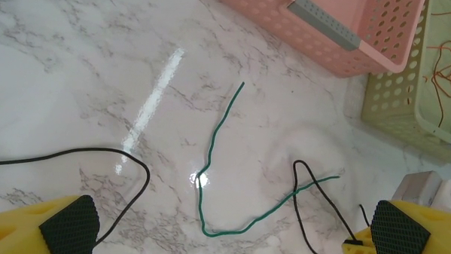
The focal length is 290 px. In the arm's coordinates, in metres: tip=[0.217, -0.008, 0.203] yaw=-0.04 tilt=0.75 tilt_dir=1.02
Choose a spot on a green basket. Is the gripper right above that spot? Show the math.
Green basket: pixel (401, 104)
Going straight down, the gripper lands at: (148, 179)
Offset right in the picture ~ 0.260 m
Offset up in the picture ~ 0.082 m
Picture right, in the arm's axes = (cos(yaw), sin(yaw)) = (cos(-0.04), sin(-0.04)) = (0.999, -0.040)
Picture up, in the arm's axes = (-sin(yaw), cos(yaw)) = (0.040, 0.999)
Move = offset right * picture right + offset up * picture up = 0.260 * (0.999, -0.040) + 0.082 * (0.040, 0.999) = (0.263, 0.072) m
Target = tip + move = (0.217, -0.008) + (0.263, 0.072) = (0.480, 0.064) m
Length of the move = sqrt(0.263**2 + 0.072**2) = 0.273 m
Lined up (within 0.02 m)? 0.273 >= 0.02, so no
